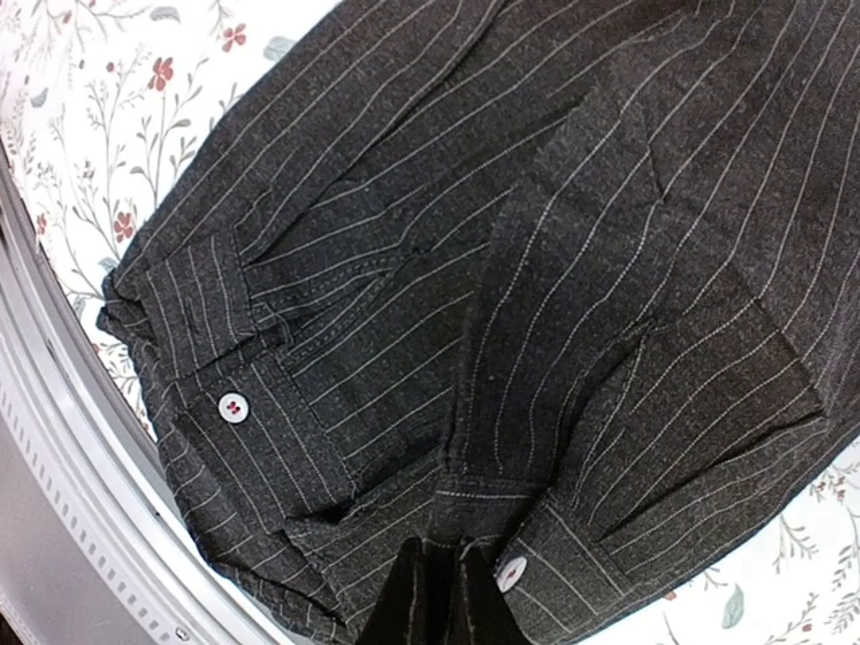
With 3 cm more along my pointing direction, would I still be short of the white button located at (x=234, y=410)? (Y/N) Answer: Y
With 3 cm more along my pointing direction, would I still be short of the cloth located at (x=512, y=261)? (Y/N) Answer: Y
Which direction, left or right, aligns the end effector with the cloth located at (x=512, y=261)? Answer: right
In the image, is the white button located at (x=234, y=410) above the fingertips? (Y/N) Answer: Y
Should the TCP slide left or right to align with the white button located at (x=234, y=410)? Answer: left
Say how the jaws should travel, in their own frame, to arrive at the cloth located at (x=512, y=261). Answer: 2.3 cm right / 4.6 cm up / 6.5 cm forward
